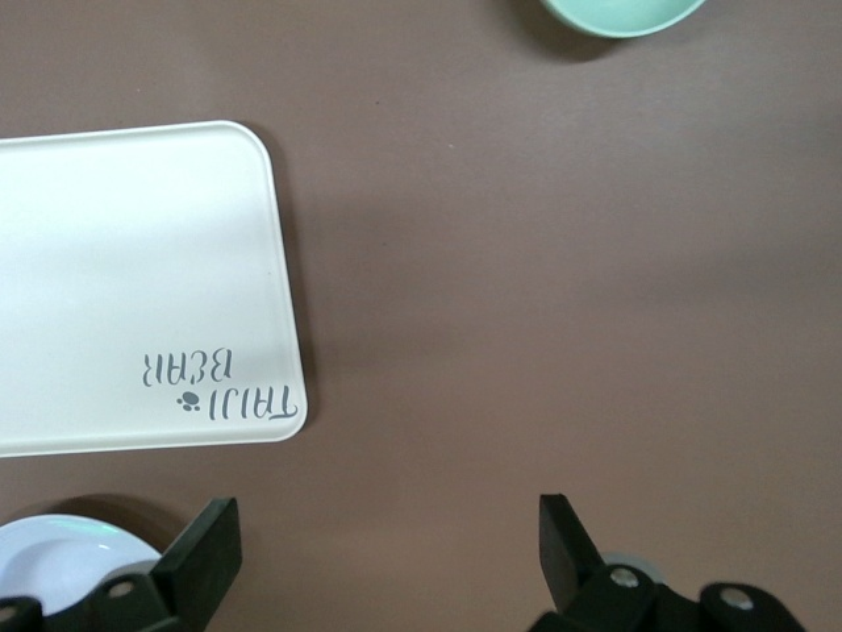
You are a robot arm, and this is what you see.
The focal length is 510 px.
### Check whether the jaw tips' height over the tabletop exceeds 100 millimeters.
Yes

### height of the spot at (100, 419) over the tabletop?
It's 0 millimeters up.

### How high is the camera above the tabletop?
It's 407 millimeters up.

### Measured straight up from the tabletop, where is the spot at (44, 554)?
It's 17 millimeters up.

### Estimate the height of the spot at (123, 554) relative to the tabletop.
Its height is 24 millimeters.

